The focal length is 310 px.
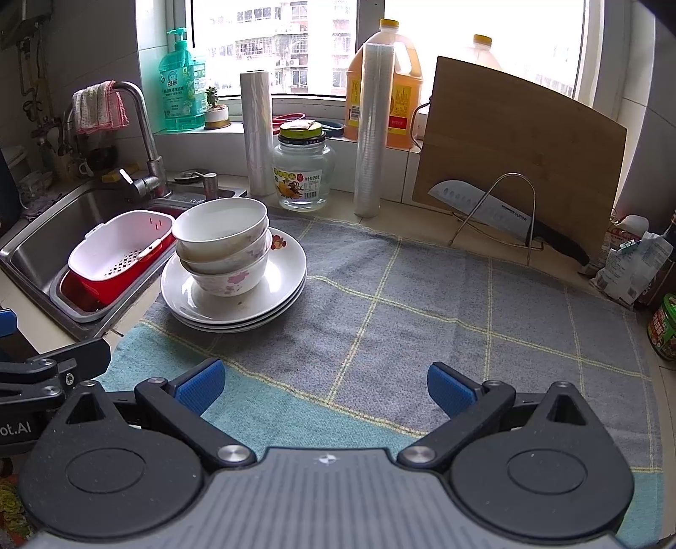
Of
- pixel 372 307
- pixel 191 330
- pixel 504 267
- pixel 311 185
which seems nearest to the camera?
pixel 191 330

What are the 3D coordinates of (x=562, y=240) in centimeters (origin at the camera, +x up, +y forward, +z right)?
(7.8, 39.1, 37.4)

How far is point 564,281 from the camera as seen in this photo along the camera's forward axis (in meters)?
0.423

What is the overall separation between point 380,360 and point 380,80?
38.7 centimetres

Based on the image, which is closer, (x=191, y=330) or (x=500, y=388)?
(x=500, y=388)

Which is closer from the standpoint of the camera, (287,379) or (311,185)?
(287,379)

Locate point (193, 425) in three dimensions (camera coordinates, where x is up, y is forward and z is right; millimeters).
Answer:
(-32, 65, -32)

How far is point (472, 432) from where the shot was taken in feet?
0.206

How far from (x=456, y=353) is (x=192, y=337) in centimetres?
30.5

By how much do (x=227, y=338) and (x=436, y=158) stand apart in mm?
396

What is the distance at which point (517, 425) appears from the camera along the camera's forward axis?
0.076m

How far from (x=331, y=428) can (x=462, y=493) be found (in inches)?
9.94

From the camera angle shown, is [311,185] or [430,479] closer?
[430,479]

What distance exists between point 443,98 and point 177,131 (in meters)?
0.624

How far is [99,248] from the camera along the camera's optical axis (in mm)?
510

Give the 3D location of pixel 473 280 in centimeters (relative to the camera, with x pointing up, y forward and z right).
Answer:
(1.2, 42.2, 21.4)

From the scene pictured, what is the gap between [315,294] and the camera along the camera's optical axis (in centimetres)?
38.7

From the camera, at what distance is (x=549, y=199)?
394 millimetres

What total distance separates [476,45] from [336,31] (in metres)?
0.314

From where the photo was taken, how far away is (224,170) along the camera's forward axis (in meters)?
0.676

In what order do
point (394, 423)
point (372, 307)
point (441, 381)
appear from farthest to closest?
1. point (372, 307)
2. point (394, 423)
3. point (441, 381)

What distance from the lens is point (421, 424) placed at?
0.273 m

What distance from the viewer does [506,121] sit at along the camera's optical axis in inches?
14.72
